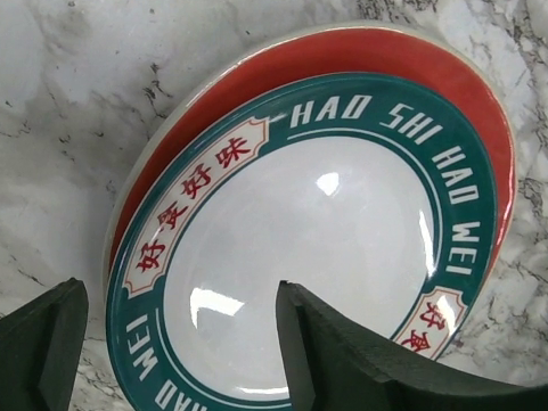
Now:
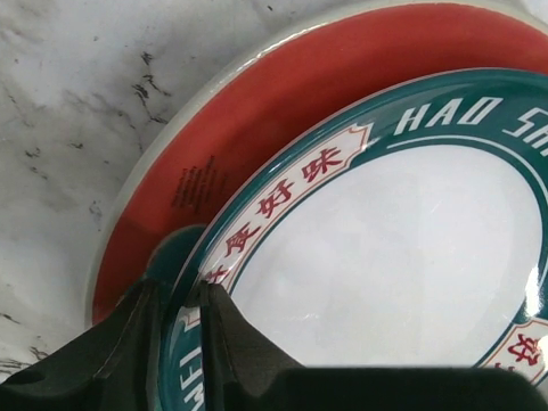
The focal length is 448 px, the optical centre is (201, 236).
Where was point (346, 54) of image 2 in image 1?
[303, 63]
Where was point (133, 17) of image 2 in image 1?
[145, 37]
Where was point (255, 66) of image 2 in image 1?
[236, 70]
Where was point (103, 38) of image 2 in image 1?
[122, 51]
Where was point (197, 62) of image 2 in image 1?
[193, 71]
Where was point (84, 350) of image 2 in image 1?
on the gripper
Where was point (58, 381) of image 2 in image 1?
on the gripper
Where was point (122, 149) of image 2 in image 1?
[134, 138]
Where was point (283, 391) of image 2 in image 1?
on the gripper
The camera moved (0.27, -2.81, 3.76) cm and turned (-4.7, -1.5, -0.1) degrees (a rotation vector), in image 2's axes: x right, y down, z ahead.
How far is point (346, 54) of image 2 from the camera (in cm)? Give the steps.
Same point in image 1: (303, 63)
Lens distortion: small
Without the rotation = (303, 63) rotated by (4.7, 1.5, 0.1) degrees = (320, 18)
Shift in y = 18 - 54 = -36 px
Pixels from centre = 18 - 236 = -218 px
Depth = (focal length · move down - pixels from centre · move ahead) / shift = (448 · (-2.81) - (-218) · 3.76) / (-36) = (-1258.88 - (-819.68)) / (-36) = -439.2 / (-36) = 12.2 cm
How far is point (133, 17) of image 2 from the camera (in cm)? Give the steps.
Same point in image 1: (145, 37)
Lens distortion: small
Without the rotation = (145, 37) rotated by (4.7, 1.5, 0.1) degrees = (155, -8)
Shift in y = -8 - 17 = -25 px
Pixels from centre = -8 - 236 = -244 px
Depth = (focal length · move down - pixels from centre · move ahead) / shift = (448 · (-2.81) - (-244) · 3.76) / (-25) = (-1258.88 - (-917.44)) / (-25) = -341.44 / (-25) = 13.7 cm
